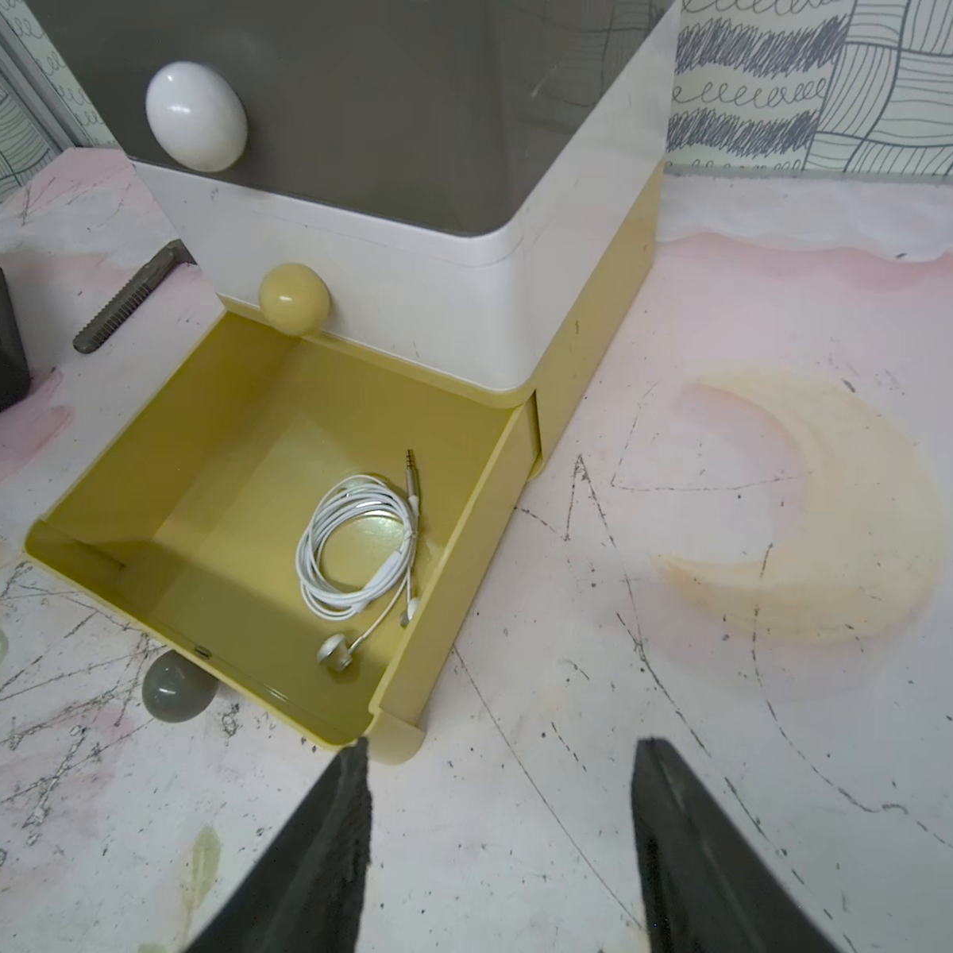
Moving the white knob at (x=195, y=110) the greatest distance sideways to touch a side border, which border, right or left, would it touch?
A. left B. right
B
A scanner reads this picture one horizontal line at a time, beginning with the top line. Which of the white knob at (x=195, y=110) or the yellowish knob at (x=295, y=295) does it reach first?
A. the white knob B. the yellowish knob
A
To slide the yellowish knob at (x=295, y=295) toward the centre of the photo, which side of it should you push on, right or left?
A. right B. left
B
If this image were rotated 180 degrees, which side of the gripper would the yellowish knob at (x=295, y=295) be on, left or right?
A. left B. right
B
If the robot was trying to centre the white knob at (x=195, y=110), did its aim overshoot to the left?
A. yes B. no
B
